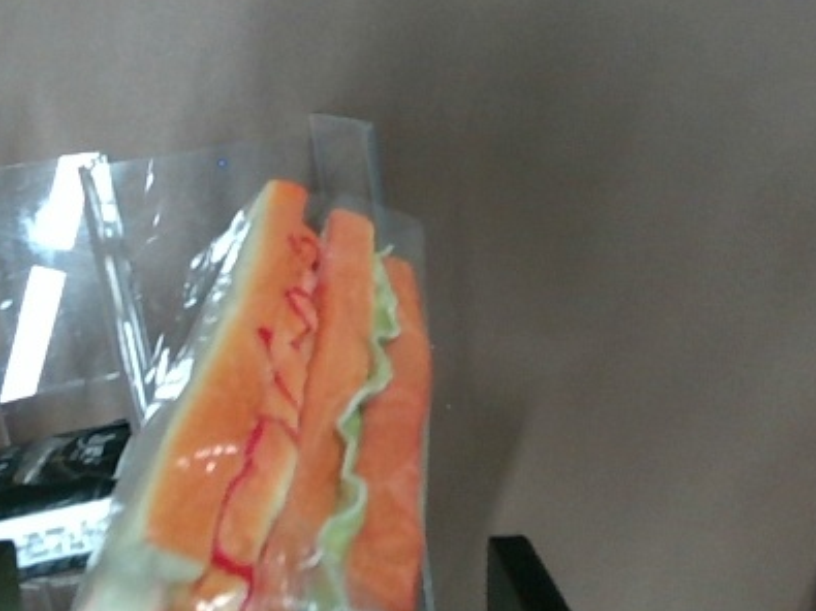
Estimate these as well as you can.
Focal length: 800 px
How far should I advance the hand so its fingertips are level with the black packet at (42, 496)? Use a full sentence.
Along where the gripper points, the separation between its tips and the black packet at (42, 496) is 7.9 centimeters.
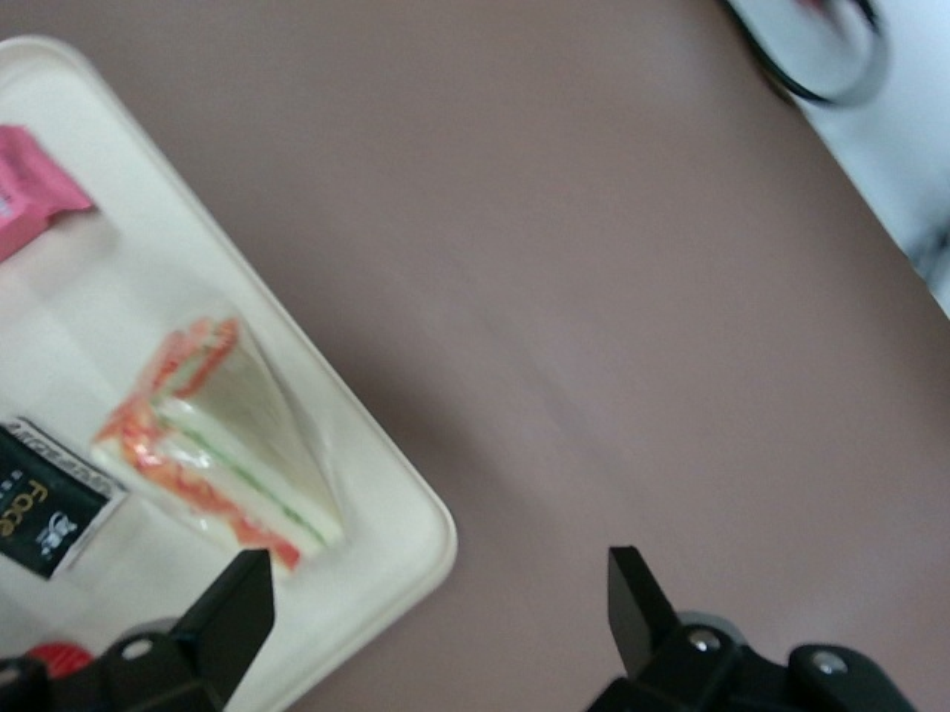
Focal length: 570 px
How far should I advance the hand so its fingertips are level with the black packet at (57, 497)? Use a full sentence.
Along where the gripper points, the separation between its tips and the black packet at (57, 497) is 13.3 centimeters.
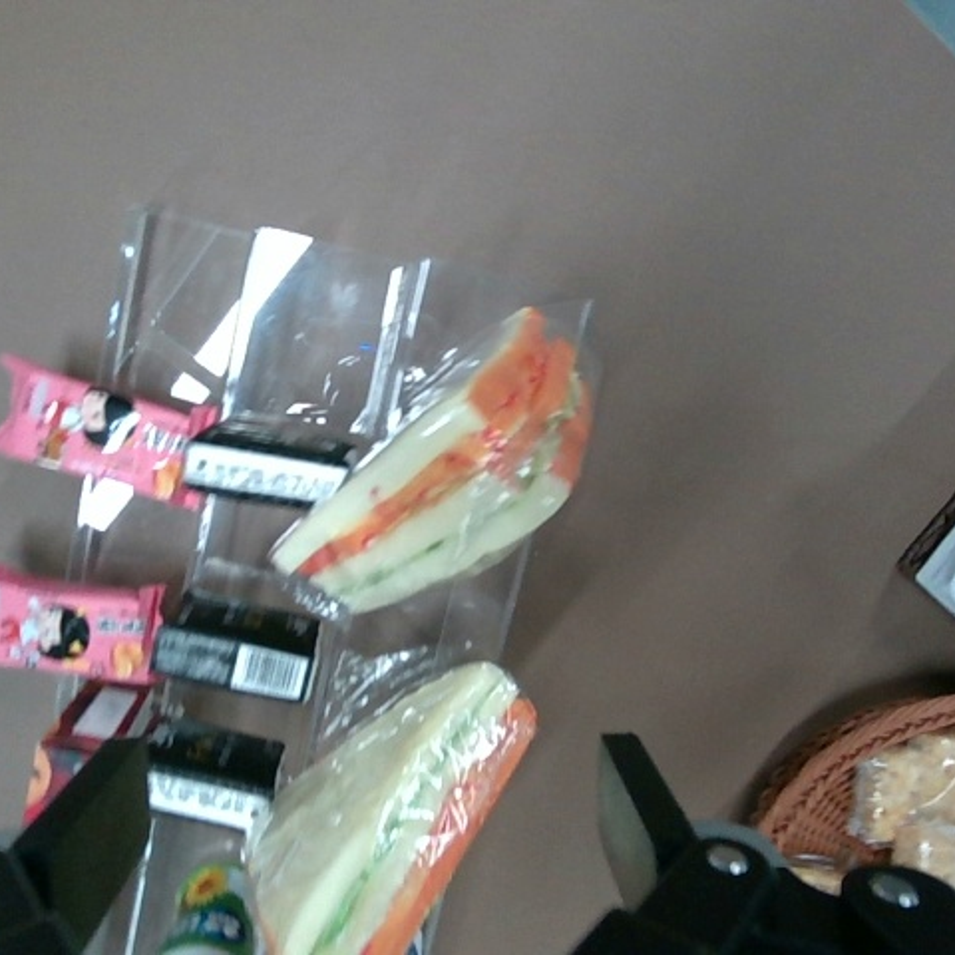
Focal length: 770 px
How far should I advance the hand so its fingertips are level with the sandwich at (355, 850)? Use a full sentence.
Along where the gripper points, the separation between its tips and the sandwich at (355, 850) is 11.0 centimeters.
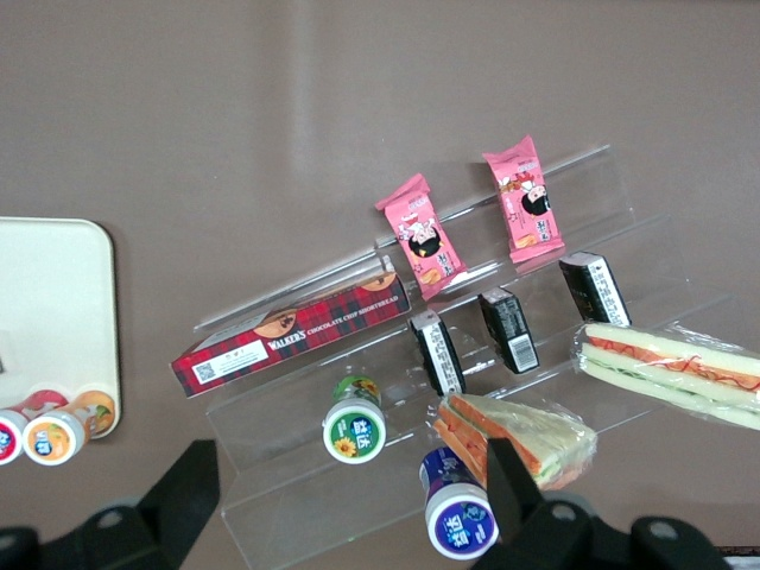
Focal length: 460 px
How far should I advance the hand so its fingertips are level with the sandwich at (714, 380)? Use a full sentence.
Along where the gripper points, the separation between its tips and the sandwich at (714, 380) is 18.5 centimeters.
